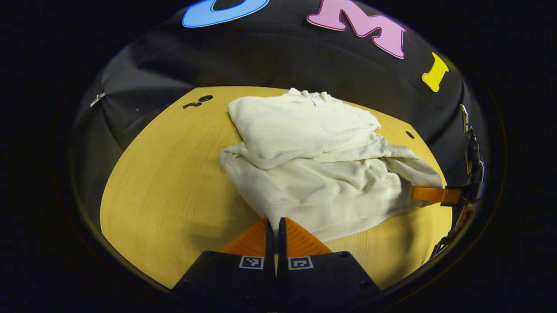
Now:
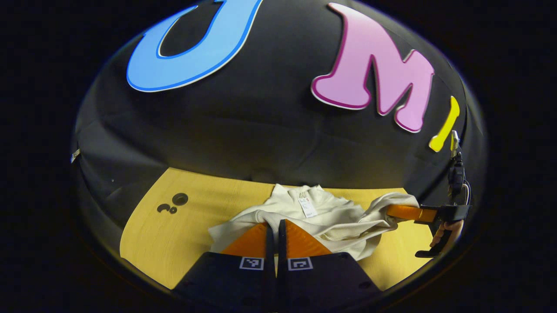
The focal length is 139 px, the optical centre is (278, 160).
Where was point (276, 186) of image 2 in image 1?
[291, 89]
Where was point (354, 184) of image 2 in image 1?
[358, 98]
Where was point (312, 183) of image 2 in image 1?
[321, 88]
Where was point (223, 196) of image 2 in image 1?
[244, 97]
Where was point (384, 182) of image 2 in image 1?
[386, 105]
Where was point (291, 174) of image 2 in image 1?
[301, 77]
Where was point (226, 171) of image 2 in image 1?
[248, 78]
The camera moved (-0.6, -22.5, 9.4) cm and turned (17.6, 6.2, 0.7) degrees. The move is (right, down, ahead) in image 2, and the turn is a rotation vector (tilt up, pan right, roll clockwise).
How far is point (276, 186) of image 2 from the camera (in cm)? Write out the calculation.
In image 1: (291, 89)
Lens distortion: too large to triangulate
Estimated depth ≈ 41.5 cm
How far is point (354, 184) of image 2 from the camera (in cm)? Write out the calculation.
In image 1: (358, 98)
Lens distortion: too large to triangulate
Estimated depth ≈ 42.2 cm
